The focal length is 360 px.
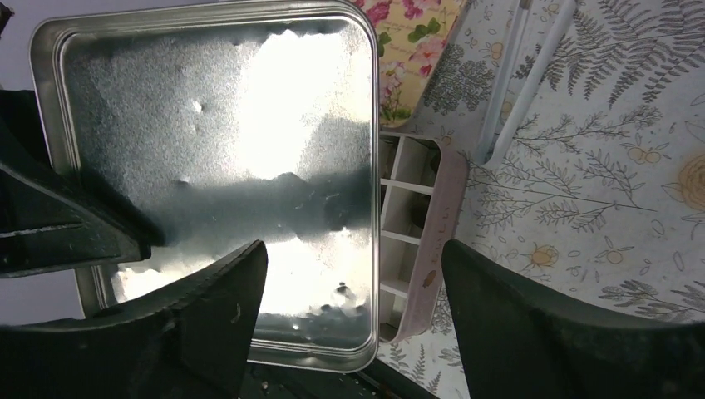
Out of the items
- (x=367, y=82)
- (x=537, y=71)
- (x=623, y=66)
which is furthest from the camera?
(x=537, y=71)

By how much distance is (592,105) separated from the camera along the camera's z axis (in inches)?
11.01

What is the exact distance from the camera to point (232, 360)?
0.108 meters

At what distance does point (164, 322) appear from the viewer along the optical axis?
7.1cm

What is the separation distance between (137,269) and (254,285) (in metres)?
0.127

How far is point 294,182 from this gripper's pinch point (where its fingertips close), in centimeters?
5.1

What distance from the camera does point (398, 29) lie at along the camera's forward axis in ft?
1.306

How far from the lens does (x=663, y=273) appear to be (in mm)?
242

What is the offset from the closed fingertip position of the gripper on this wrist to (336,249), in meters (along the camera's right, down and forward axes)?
(-0.009, 0.005, 0.032)

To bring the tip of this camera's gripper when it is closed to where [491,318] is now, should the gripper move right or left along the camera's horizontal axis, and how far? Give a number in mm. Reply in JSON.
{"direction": "right", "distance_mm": 37}

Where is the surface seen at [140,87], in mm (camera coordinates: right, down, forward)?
(-113, -61, 187)

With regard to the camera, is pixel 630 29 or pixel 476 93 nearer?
pixel 630 29

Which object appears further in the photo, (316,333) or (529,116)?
(529,116)

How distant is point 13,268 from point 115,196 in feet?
0.206

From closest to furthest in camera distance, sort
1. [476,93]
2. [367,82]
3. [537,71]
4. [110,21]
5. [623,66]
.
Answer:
[367,82]
[110,21]
[623,66]
[537,71]
[476,93]

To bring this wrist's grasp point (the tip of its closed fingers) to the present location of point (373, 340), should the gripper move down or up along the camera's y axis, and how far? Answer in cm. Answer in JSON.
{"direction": "down", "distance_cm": 5.2}

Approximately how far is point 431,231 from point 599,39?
203 millimetres

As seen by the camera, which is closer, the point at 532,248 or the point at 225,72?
the point at 225,72

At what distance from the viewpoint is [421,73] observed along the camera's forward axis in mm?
374

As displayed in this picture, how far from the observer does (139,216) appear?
0.206 m

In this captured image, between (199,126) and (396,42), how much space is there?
0.284 metres

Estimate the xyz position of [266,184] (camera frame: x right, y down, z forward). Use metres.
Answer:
(-0.046, -0.010, 0.183)

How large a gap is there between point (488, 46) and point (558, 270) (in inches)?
8.33

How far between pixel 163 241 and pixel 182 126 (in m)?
0.068

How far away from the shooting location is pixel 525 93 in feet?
1.019

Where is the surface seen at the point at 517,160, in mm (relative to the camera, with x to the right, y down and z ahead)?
(139, -37, 309)

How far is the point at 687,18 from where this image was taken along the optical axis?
0.252 m
